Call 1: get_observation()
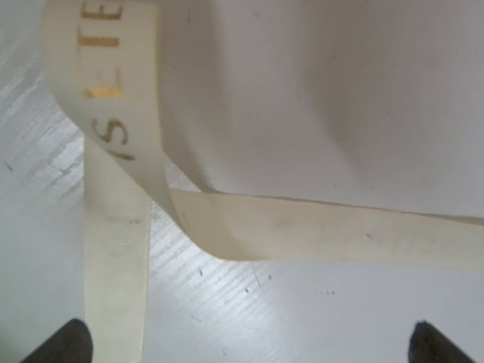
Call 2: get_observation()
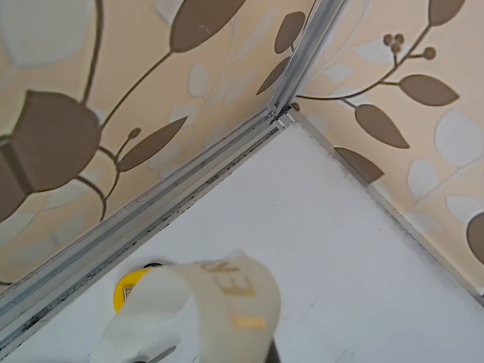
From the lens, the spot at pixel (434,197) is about 56.6 cm away.
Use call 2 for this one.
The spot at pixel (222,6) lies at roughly 31.8 cm from the camera.
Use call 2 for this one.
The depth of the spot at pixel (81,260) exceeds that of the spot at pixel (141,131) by 6.5 cm.
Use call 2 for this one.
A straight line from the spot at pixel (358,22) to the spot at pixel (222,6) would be 28.6 cm long.
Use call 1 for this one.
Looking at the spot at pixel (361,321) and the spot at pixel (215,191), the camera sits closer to the spot at pixel (215,191).
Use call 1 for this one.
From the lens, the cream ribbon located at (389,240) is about 14.6 cm away.
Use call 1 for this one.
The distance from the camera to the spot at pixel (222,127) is 12.0 cm.
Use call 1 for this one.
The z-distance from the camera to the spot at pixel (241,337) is 15.4 cm.
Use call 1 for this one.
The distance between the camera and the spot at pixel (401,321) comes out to 16.3 cm.
